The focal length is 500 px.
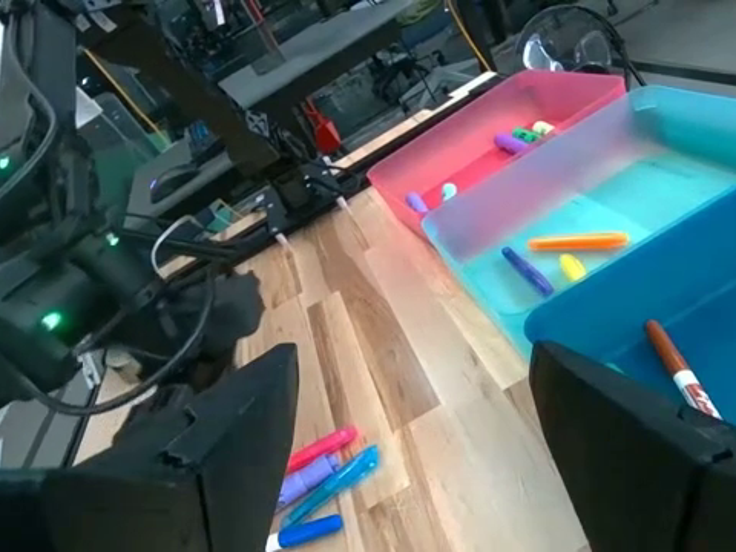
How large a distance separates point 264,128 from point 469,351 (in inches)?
17.54

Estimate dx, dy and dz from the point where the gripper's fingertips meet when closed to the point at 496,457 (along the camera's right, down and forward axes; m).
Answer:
(0.072, 0.101, 0.213)

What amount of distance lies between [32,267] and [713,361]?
16.80 inches

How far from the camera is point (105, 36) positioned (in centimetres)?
48.6

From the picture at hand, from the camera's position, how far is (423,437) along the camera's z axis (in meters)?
0.363

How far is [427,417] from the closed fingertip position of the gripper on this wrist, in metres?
0.282

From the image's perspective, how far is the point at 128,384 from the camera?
0.644 meters

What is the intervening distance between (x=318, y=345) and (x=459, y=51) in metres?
3.868

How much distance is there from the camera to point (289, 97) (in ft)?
3.527

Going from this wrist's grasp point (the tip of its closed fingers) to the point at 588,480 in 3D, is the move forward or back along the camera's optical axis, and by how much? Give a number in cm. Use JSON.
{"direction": "back", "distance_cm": 2.6}

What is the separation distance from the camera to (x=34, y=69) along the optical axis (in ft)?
1.181

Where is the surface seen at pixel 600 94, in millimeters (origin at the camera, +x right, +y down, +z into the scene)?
(243, -190, 512)

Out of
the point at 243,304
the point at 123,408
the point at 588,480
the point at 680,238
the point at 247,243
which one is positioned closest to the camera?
the point at 588,480

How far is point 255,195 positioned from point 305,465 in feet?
2.089

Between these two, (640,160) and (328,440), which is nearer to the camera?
(328,440)

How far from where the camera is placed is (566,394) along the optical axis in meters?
0.089

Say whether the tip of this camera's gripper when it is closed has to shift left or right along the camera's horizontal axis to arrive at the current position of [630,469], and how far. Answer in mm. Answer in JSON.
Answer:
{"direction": "right", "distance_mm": 26}

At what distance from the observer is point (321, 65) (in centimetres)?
107.2

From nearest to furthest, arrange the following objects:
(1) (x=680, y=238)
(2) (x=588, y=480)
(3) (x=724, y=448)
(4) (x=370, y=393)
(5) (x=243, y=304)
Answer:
1. (3) (x=724, y=448)
2. (2) (x=588, y=480)
3. (1) (x=680, y=238)
4. (5) (x=243, y=304)
5. (4) (x=370, y=393)

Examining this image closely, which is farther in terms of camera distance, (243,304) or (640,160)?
(640,160)

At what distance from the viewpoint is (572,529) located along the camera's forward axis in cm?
26.8

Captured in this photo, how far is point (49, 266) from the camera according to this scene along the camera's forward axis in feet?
1.054

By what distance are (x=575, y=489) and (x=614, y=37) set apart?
8.013 feet

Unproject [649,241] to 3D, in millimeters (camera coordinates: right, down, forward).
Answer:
(175, -22, 305)

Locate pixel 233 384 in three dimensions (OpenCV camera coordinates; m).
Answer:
(-0.023, 0.018, 0.084)

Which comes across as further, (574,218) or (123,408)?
(123,408)

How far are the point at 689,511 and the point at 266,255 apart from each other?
71.4 centimetres
